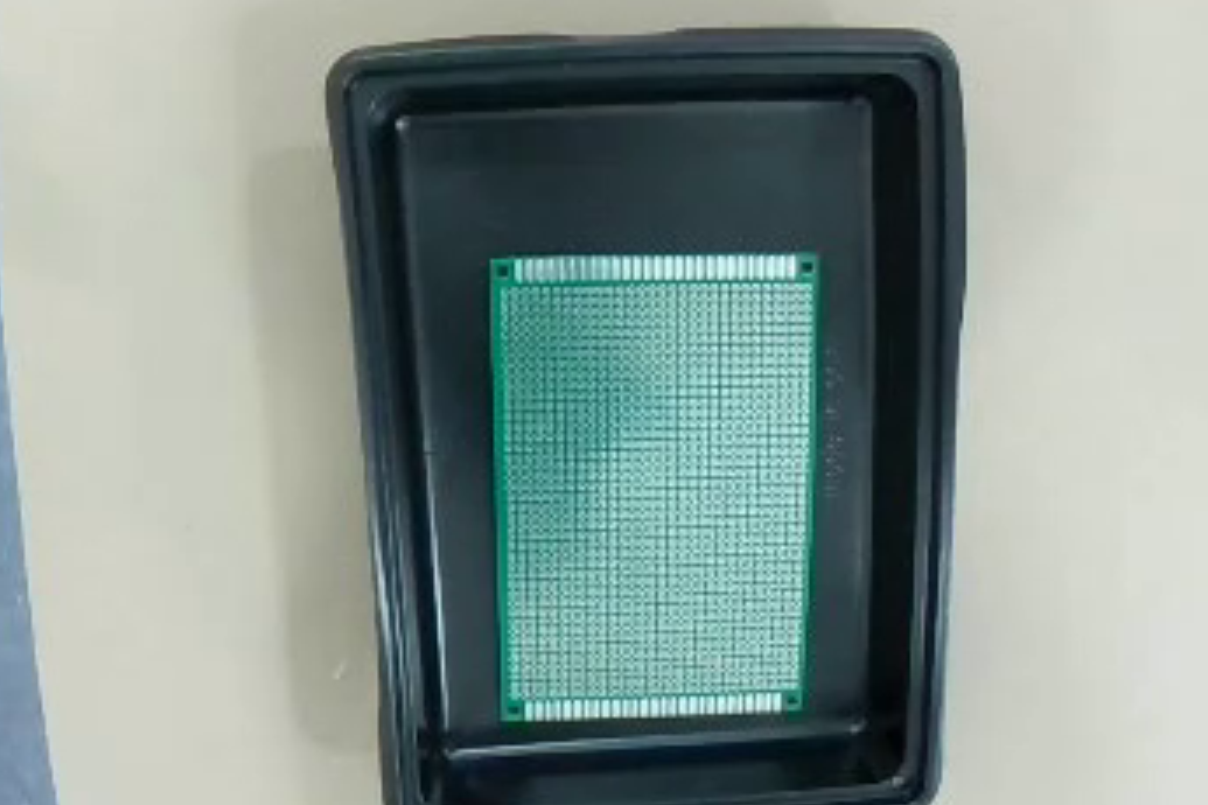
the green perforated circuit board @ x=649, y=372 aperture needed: 0.08 metres.
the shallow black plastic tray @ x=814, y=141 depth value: 0.28 metres.
